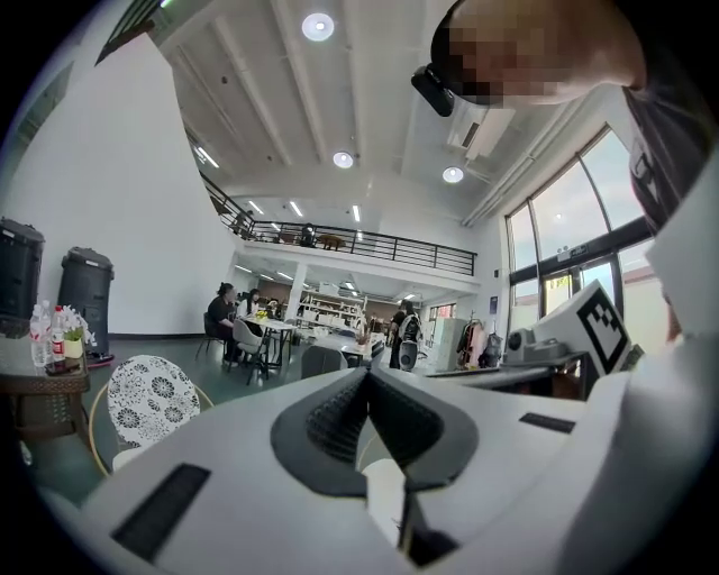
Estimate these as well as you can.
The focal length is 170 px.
Operator: In this image, which is closer: the spot at 218,175 or the spot at 409,133?
Robot: Going with the spot at 409,133.
Operator: Please estimate how far the spot at 513,255 lies from the spot at 319,255.
Robot: It's about 17.5 feet.
Operator: Is distance camera to the spot at 513,255 smaller than 7 feet? Answer yes or no.
Robot: No
Operator: Looking at this photo, would you say the spot at 319,255 is nearer to the camera than the spot at 326,245? Answer yes or no.
Robot: Yes
Operator: Where along the depth axis is the spot at 275,160, counting from the camera?
Robot: I'd estimate 16.7 feet.
Operator: How far away from the viewer does the spot at 275,253 sit?
Robot: It's 16.3 feet away.
